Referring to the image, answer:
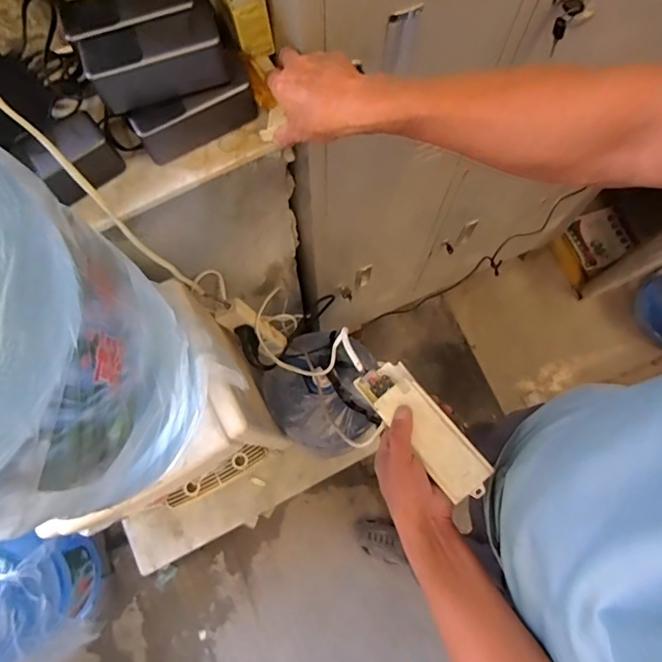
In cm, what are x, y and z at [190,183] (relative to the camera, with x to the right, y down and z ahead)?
(-15.5, -16.3, 50.3)

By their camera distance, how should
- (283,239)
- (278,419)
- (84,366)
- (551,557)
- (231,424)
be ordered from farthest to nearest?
(278,419) → (283,239) → (231,424) → (551,557) → (84,366)

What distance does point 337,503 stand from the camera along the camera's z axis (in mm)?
1323

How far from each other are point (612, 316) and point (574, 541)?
1377 mm

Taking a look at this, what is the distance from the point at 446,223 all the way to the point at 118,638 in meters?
1.390

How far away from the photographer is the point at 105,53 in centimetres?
43.1

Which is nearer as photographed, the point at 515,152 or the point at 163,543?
the point at 515,152

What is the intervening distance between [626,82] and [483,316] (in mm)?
1221

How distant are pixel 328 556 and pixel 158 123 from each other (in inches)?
47.43

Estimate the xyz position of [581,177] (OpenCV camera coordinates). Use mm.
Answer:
(199, -122, 362)

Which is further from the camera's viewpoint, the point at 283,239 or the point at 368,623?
the point at 368,623

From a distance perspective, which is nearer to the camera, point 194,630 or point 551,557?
point 551,557

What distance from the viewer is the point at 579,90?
0.328m

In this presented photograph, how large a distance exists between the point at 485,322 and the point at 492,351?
0.096m

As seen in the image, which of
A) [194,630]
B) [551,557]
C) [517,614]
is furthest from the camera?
[194,630]

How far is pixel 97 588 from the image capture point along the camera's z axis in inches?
51.92

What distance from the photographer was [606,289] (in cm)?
147.5

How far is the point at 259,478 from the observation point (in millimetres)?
1298

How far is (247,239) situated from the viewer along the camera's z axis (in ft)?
2.654

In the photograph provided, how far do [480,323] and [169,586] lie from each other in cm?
121.6

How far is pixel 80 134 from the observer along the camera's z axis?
0.470 metres

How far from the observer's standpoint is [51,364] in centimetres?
25.6

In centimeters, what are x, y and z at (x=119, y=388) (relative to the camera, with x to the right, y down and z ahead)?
(-16.2, 4.4, 34.8)
